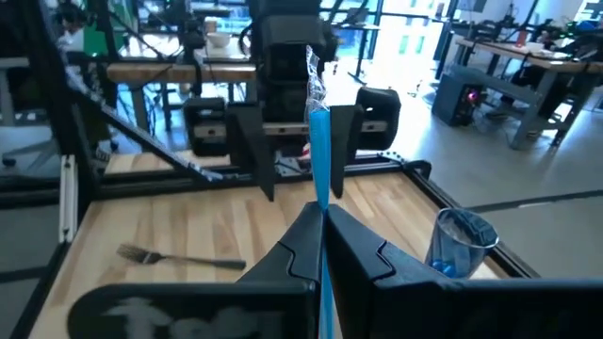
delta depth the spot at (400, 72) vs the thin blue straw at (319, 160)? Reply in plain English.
The depth of the spot at (400, 72) exceeds that of the thin blue straw at (319, 160) by 4.57 meters.
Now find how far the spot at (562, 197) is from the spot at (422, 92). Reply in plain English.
The spot at (422, 92) and the spot at (562, 197) sit about 2.29 meters from each other.
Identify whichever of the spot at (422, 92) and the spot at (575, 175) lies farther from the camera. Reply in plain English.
Comparing the spot at (422, 92) with the spot at (575, 175), the object at greater depth is the spot at (422, 92).
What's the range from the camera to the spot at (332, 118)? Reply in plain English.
The range from the camera to the spot at (332, 118) is 0.25 meters.
